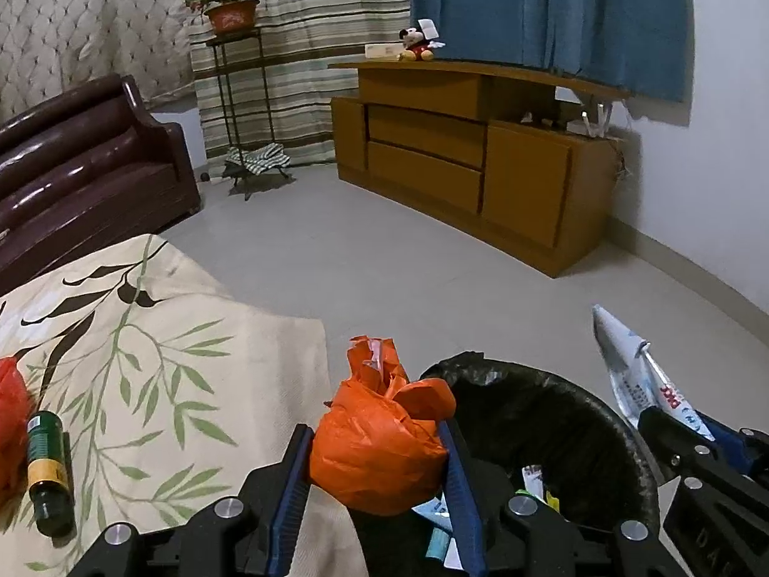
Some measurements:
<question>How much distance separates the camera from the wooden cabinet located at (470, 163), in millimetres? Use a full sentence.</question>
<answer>In camera coordinates, the wooden cabinet located at (470, 163) has a depth of 1265 millimetres.</answer>
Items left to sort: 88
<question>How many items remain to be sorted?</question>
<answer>There are 88 items left to sort.</answer>
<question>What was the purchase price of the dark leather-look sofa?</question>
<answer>The price of the sofa cannot be determined from the photo.</answer>
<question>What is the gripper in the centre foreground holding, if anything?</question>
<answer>The gripper is holding a crumpled orange plastic bag.</answer>
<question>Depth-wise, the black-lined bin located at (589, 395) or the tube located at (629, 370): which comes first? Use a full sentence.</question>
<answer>Between the black-lined bin located at (589, 395) and the tube located at (629, 370), the one that comes first in depth is the tube.</answer>
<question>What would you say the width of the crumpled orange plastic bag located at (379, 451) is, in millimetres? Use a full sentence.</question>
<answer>The true width of the crumpled orange plastic bag located at (379, 451) is 34 millimetres.</answer>
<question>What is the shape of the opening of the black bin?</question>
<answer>The opening of the black bin is round.</answer>
